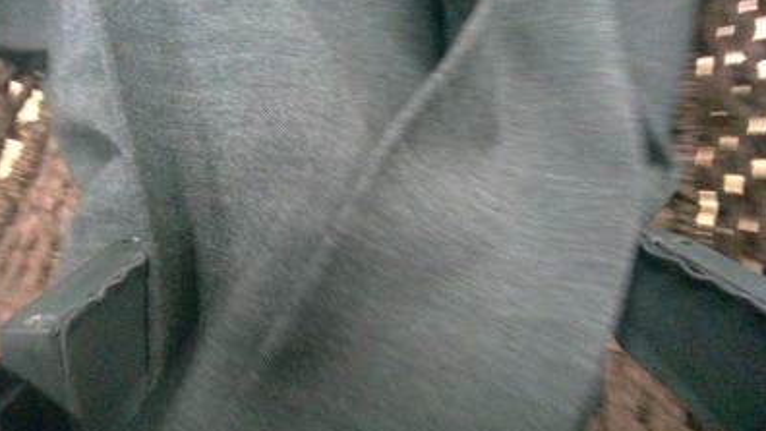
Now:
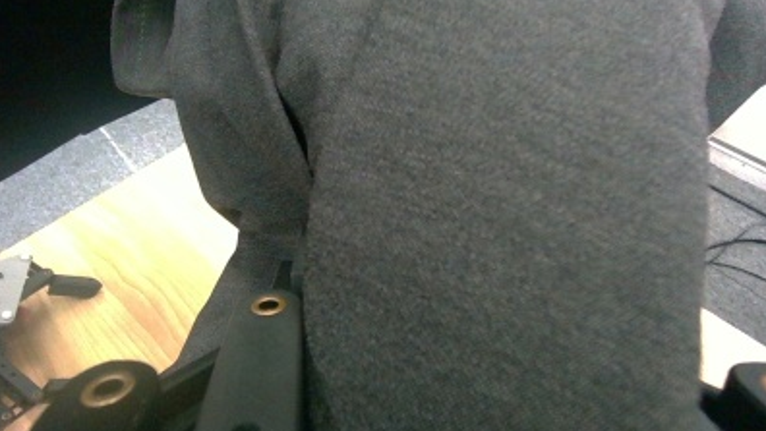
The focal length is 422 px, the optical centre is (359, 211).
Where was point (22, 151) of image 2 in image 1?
out of view
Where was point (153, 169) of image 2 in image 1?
out of view
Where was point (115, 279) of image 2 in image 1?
out of view
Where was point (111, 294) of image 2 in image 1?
out of view
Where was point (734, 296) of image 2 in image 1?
out of view
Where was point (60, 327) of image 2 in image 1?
out of view
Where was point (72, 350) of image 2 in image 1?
out of view
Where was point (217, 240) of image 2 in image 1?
out of view
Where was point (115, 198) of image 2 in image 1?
out of view
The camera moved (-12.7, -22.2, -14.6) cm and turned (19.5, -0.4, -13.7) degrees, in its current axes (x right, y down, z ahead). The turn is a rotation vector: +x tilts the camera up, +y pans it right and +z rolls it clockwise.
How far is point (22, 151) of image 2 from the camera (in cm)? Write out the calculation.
Match in image 1: out of view, so can't triangulate
Depth by eye ~ 110.6 cm
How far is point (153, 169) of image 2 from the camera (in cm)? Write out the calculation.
Match in image 1: out of view, so can't triangulate
Depth by eye ~ 52.3 cm
